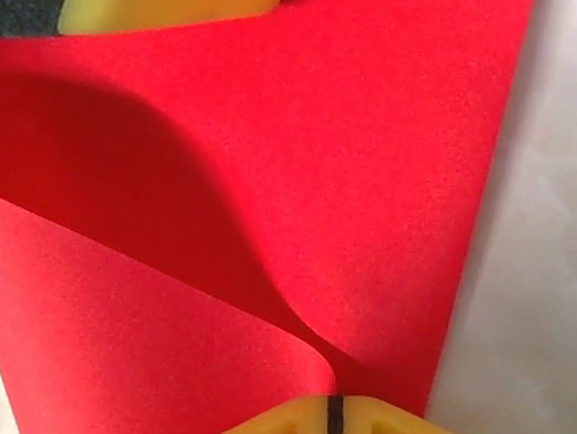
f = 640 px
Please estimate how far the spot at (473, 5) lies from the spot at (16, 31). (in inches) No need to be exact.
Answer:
It comes to 2 in.
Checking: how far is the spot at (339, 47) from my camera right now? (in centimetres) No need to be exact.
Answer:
Somewhere near 10 cm.
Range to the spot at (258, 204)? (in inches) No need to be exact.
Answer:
Somewhere near 4 in.
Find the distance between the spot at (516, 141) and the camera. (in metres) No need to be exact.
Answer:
Roughly 0.09 m from the viewpoint.
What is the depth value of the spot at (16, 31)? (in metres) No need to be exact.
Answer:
Depth: 0.07 m.
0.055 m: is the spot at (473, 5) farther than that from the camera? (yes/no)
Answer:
yes
